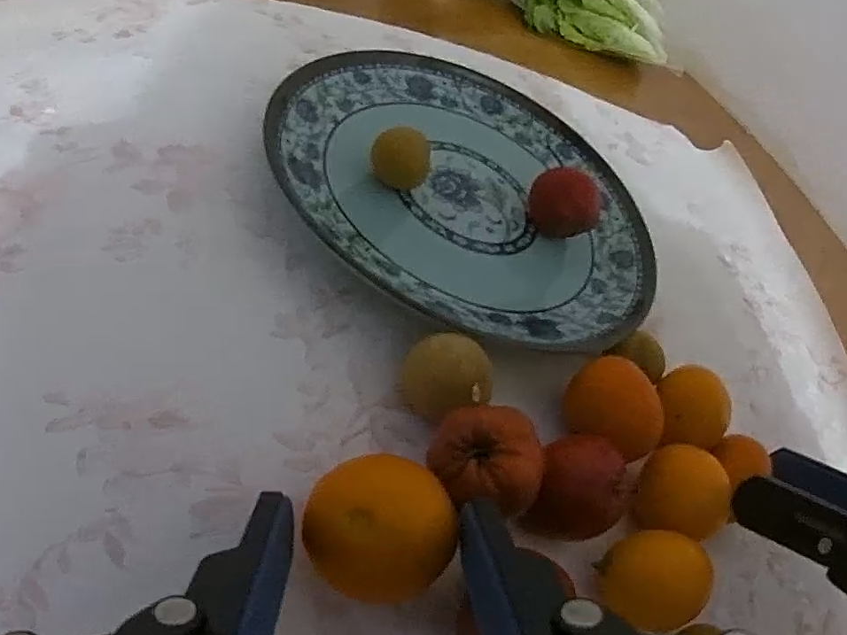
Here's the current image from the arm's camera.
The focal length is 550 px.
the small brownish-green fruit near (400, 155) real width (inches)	1
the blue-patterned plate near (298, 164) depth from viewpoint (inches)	7
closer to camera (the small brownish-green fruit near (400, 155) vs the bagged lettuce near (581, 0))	small brownish-green fruit
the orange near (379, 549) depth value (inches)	4
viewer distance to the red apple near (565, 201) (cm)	20
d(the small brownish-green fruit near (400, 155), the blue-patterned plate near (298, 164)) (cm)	4
